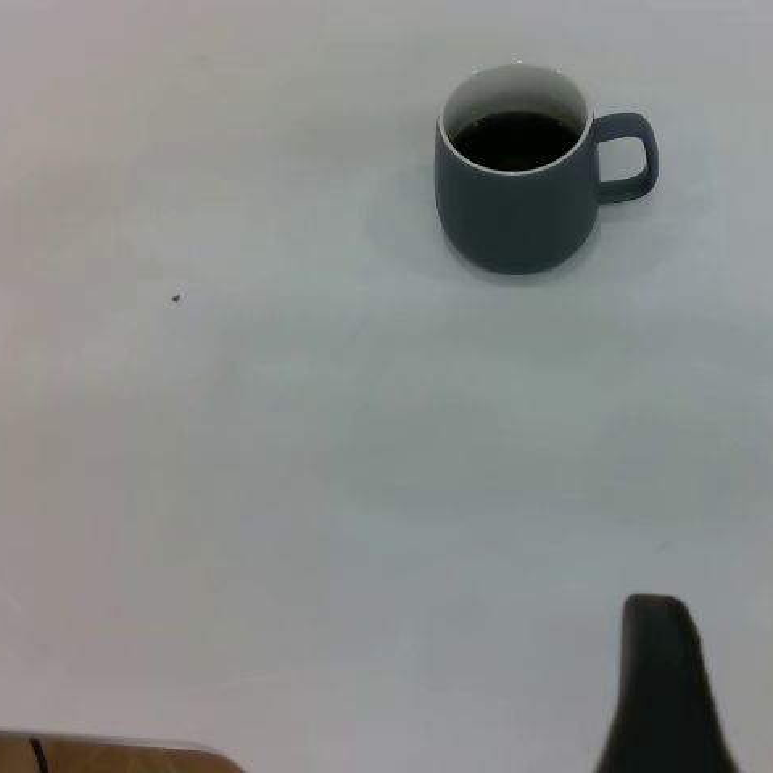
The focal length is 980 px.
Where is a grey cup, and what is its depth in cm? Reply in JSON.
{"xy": [519, 192], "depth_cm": 51.6}
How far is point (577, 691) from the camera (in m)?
0.459
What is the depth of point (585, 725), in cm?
45.1
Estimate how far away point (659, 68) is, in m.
0.664
